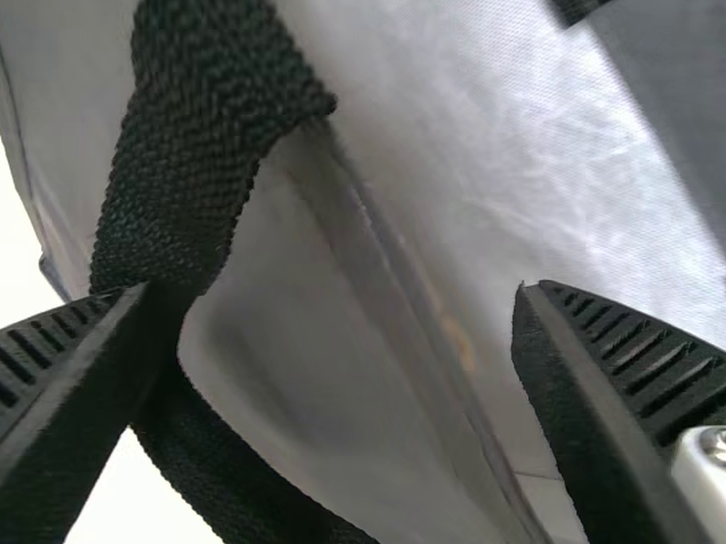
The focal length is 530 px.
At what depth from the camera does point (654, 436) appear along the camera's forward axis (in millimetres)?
70

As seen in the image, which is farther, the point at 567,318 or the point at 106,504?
the point at 106,504

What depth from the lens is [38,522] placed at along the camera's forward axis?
73mm

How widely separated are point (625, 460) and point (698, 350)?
2.7cm

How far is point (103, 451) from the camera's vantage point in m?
0.092

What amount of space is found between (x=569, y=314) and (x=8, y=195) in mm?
436

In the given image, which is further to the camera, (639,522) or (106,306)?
(106,306)

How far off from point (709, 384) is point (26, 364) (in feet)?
0.344

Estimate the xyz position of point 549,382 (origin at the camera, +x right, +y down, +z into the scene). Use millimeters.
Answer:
(34, 20, 94)

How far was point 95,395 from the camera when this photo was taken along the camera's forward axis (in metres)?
0.089

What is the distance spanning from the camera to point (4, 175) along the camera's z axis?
401mm

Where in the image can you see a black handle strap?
[187, 171]

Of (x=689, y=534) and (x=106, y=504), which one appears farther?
(x=106, y=504)

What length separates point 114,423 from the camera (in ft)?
0.317

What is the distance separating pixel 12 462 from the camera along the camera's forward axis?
6.8 cm

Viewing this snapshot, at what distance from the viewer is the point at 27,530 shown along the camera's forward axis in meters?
0.071

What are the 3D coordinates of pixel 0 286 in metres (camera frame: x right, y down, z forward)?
(-0.263, 0.010, 0.382)

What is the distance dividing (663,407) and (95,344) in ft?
0.301
